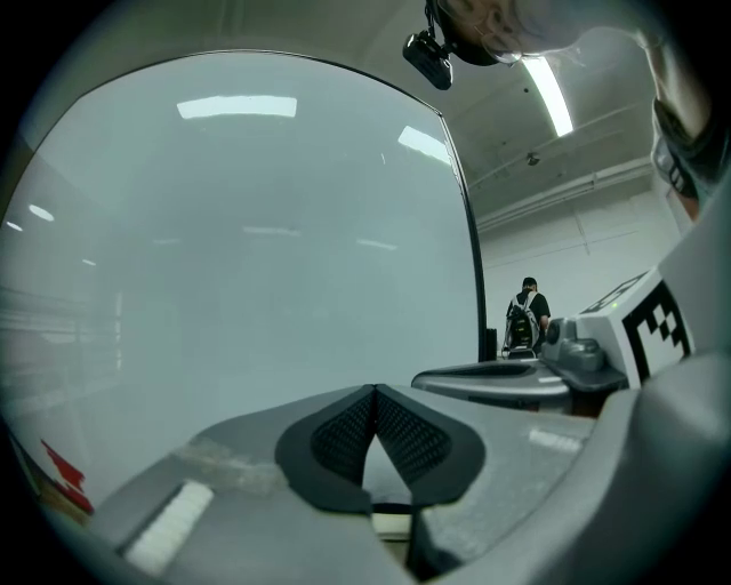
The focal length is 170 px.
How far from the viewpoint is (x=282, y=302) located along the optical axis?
5.44 inches

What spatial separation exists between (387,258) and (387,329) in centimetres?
7.6

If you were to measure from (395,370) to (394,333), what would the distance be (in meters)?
0.041

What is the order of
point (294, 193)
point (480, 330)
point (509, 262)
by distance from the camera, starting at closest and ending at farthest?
point (294, 193) → point (480, 330) → point (509, 262)

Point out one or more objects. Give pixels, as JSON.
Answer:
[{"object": "person", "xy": [525, 321]}]

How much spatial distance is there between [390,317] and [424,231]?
0.122 metres

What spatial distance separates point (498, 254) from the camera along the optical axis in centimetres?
283.8

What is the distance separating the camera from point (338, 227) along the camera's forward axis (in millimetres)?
167

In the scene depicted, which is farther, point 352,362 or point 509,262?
point 509,262

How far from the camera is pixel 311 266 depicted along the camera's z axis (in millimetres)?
152

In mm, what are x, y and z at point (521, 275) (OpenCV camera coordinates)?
(2709, -309, 2453)

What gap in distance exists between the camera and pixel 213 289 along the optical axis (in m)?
0.114

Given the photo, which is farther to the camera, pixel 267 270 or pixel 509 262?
pixel 509 262

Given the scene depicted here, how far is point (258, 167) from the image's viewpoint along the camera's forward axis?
138 mm

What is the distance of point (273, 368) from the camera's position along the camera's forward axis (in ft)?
0.417

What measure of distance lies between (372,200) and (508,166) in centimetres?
367.3

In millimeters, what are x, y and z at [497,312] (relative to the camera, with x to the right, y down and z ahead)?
(2422, 360, 2784)

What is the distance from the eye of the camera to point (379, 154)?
0.203 m
